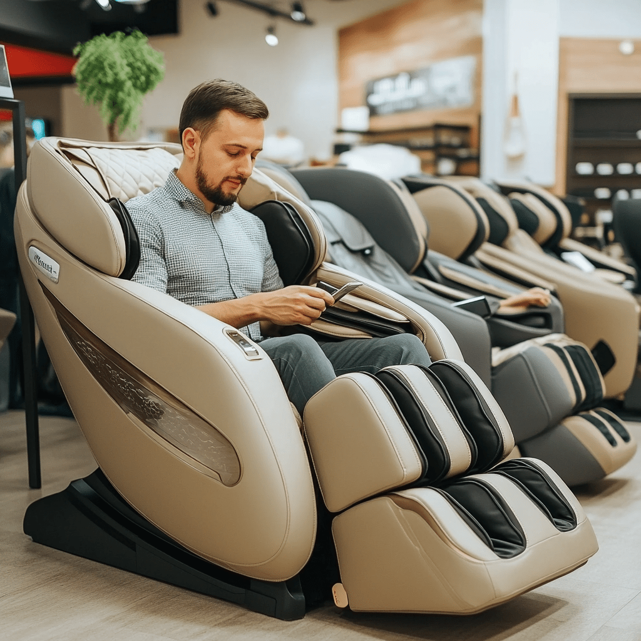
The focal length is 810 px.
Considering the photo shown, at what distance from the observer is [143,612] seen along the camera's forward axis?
171 centimetres

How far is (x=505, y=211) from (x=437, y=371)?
8.26ft

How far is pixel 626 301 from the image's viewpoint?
352cm

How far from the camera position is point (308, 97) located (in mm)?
10531

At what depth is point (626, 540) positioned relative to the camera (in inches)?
85.5

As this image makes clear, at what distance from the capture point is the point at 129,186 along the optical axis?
210cm

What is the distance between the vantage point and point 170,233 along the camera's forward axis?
1924 mm

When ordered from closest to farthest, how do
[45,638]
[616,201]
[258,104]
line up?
[45,638], [258,104], [616,201]

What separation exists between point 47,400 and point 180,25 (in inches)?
345

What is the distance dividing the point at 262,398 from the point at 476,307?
1.05 metres

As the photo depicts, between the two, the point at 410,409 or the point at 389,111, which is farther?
the point at 389,111

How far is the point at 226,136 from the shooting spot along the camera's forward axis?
192cm

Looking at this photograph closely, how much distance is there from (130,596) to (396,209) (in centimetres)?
175

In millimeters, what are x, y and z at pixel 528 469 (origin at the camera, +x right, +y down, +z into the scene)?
(448, 322, 1752)

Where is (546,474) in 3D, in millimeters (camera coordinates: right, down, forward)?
(490, 332, 1755)

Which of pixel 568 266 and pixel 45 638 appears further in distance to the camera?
pixel 568 266

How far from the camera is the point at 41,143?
1.97 m

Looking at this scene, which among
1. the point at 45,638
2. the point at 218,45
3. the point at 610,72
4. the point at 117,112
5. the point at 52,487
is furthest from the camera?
the point at 218,45

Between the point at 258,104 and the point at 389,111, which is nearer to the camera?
the point at 258,104

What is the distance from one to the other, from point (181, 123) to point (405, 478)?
3.44 feet

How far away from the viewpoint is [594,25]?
8.16 meters

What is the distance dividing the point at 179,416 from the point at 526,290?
1921 mm

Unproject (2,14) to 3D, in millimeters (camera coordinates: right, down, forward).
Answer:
(-3207, -3093, 8188)
